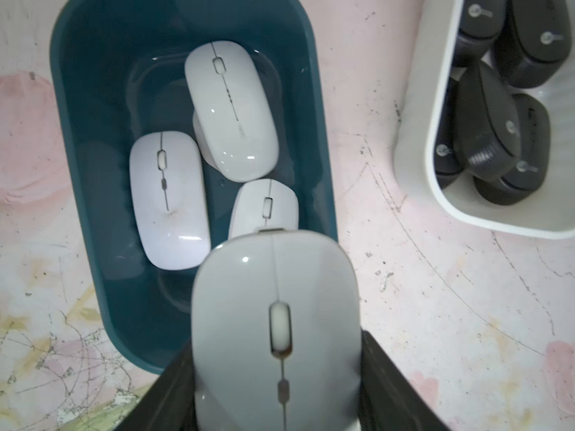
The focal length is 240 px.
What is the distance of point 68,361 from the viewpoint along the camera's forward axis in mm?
221

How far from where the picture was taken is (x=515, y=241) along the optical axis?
0.875ft

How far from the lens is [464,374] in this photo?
0.901 ft

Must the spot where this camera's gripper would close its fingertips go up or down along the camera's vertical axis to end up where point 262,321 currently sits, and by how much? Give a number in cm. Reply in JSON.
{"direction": "up", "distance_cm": 1.9}

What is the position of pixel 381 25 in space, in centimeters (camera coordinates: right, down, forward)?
(8.7, -16.7, 22.5)

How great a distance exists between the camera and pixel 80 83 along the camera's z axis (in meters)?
0.154

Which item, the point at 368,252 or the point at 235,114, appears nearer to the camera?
the point at 235,114

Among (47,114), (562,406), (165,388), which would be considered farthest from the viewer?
(562,406)

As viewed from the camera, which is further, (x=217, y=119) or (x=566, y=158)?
(x=566, y=158)

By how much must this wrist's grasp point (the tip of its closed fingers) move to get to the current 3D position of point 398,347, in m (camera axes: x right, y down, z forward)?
(0.119, 0.081, 0.165)

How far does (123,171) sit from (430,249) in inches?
11.52

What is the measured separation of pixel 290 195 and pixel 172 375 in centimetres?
15.5

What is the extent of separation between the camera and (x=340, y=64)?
22.4cm

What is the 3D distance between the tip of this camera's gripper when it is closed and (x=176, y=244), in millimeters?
139

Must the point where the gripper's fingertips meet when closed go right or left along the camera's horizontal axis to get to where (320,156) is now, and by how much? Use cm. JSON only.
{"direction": "right", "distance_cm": 2.6}

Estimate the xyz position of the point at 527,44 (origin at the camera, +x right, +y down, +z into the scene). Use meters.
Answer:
(0.207, -0.139, 0.213)

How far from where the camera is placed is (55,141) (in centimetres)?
20.1

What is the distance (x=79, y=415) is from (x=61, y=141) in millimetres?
239

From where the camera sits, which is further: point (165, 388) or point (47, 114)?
point (47, 114)

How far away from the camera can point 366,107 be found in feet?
0.760

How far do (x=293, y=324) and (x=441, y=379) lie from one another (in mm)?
291

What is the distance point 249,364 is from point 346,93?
0.225 m

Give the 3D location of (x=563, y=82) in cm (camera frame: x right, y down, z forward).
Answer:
(26.1, -11.8, 23.5)

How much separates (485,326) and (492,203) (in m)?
0.129

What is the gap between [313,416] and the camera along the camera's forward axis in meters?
0.078

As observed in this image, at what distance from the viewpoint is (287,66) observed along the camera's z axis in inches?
7.74

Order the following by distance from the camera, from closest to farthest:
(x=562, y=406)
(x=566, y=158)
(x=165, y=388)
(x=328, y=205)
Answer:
(x=165, y=388) → (x=328, y=205) → (x=566, y=158) → (x=562, y=406)
